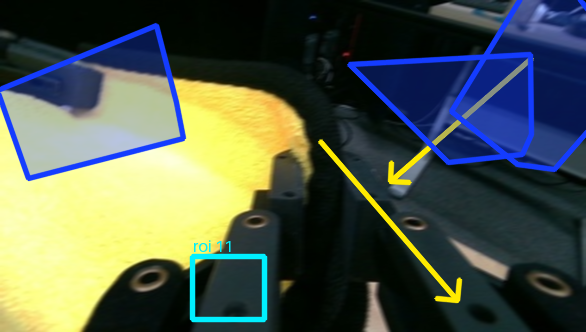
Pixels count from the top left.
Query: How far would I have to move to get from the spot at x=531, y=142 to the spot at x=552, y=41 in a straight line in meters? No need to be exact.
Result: As the crow flies, the spot at x=531, y=142 to the spot at x=552, y=41 is 0.7 meters.
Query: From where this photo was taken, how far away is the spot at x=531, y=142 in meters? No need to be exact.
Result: The depth of the spot at x=531, y=142 is 1.3 meters.
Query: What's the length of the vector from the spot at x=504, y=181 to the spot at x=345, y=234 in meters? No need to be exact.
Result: Straight-line distance, the spot at x=504, y=181 to the spot at x=345, y=234: 1.7 meters.
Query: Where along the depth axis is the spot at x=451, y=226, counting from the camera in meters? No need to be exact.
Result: The range from the camera to the spot at x=451, y=226 is 1.2 meters.
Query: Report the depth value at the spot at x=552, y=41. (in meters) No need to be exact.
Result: The spot at x=552, y=41 appears at a camera distance of 0.7 meters.
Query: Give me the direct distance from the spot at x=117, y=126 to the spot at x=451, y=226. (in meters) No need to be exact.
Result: The estimated distance from the spot at x=451, y=226 to the spot at x=117, y=126 is 1.3 meters.
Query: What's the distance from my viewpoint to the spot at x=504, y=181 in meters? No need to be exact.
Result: The spot at x=504, y=181 appears at a camera distance of 1.5 meters.
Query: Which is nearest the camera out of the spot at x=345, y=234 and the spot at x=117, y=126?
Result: From the camera's viewpoint, the closer of the spot at x=345, y=234 and the spot at x=117, y=126 is the spot at x=345, y=234.
